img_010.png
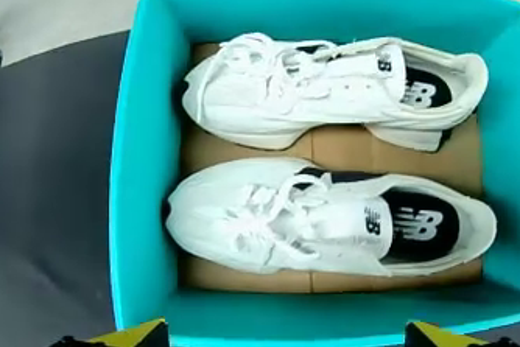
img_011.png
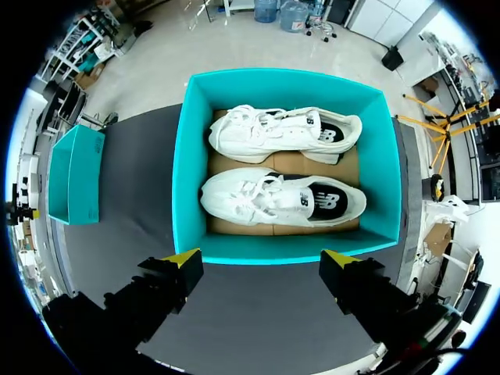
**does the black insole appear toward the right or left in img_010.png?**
Right

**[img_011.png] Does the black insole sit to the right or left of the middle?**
Right

